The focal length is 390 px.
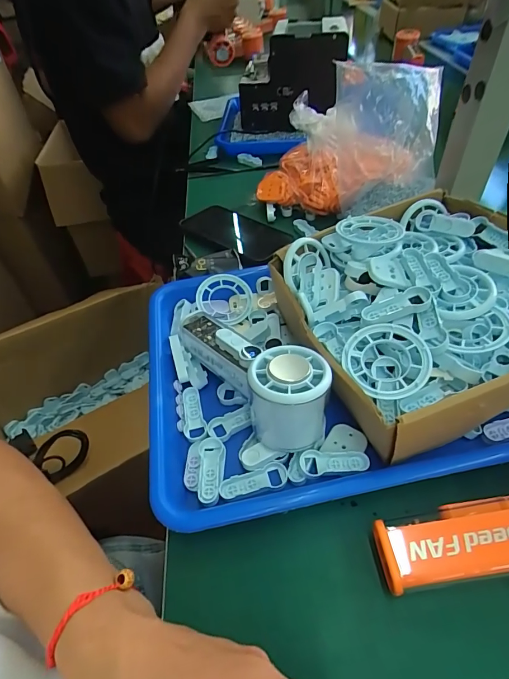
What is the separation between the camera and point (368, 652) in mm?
220

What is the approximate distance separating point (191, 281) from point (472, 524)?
317mm

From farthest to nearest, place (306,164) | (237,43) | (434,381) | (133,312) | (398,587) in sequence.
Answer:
(237,43) → (133,312) → (306,164) → (434,381) → (398,587)

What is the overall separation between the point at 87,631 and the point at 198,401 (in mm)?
177

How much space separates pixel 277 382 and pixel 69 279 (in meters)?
1.341

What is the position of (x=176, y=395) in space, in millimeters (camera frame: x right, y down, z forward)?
(-68, 49, 339)

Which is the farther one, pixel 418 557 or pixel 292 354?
pixel 292 354

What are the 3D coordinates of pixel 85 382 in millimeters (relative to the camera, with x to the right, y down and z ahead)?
(-365, 92, 833)

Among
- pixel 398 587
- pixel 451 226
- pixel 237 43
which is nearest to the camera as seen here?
pixel 398 587

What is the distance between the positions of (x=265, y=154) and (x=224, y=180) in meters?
0.079

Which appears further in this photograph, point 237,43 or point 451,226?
point 237,43

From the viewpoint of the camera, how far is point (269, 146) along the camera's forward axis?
2.007 feet

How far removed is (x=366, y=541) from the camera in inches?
10.11

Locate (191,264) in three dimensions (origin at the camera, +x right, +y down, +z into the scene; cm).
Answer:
(-6.8, -8.1, 41.6)

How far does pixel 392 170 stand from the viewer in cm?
46.4

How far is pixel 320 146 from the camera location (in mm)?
481

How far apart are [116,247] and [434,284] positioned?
3.707 feet

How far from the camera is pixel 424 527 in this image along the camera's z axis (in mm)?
233

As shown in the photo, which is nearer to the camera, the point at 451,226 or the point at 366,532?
the point at 366,532

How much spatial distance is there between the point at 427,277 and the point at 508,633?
0.754ft

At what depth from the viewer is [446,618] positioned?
0.228m

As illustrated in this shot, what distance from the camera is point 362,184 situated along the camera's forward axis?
46.0 cm

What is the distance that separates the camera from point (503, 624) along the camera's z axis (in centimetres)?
22.4
